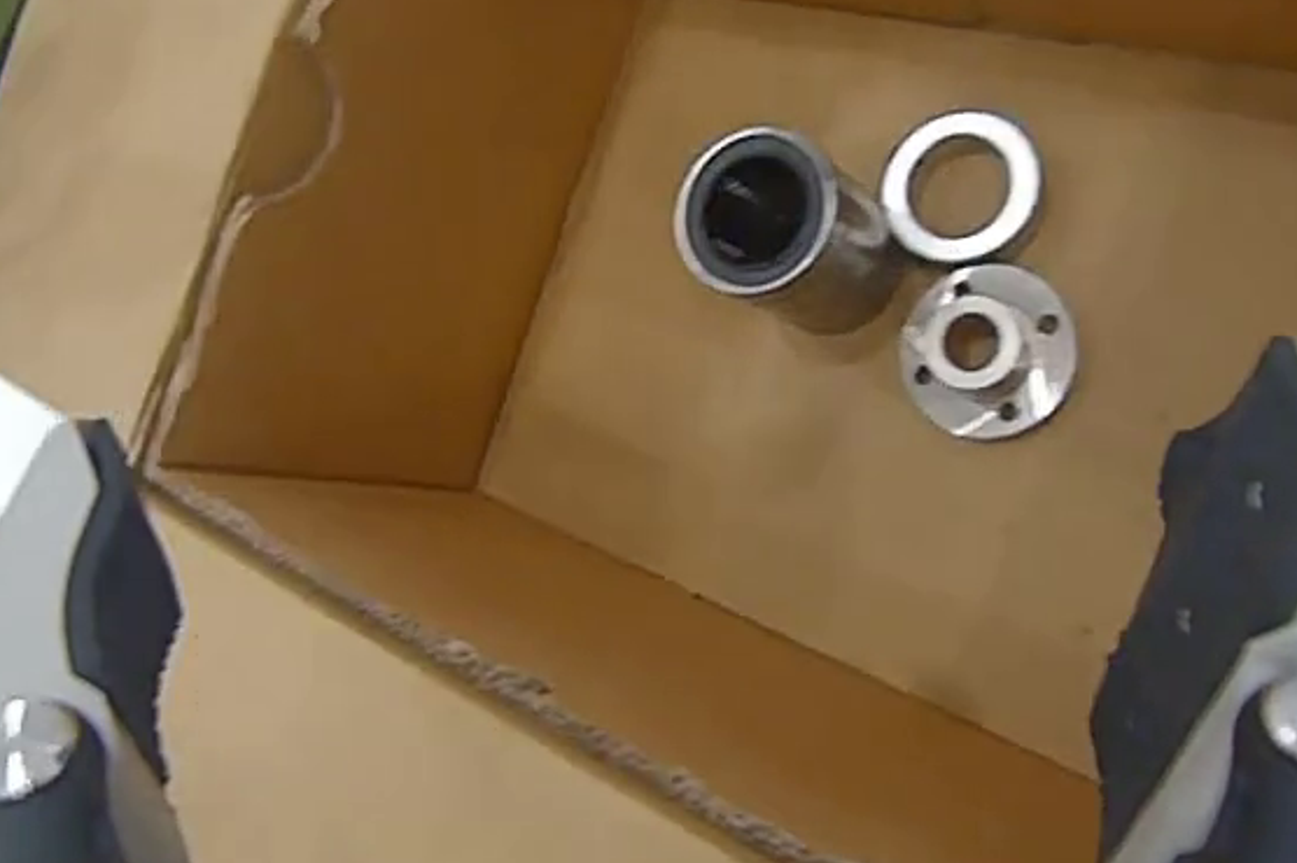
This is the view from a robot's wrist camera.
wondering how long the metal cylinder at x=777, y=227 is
3.0 in
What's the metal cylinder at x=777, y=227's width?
1.9 in
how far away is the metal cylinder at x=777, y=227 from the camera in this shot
13.6 in
